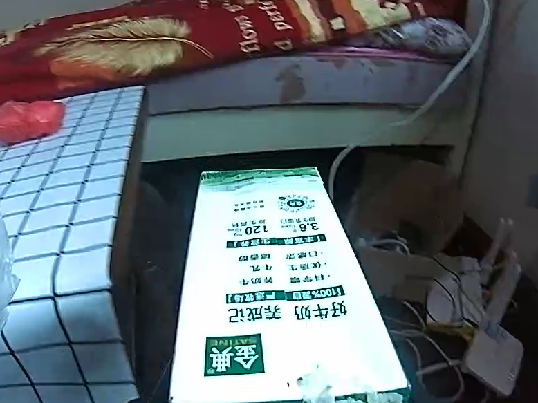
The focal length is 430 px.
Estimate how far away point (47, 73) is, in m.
0.62
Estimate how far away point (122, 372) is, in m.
0.27
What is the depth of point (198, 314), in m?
0.11
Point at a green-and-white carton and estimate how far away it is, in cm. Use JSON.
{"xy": [281, 323], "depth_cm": 10.3}
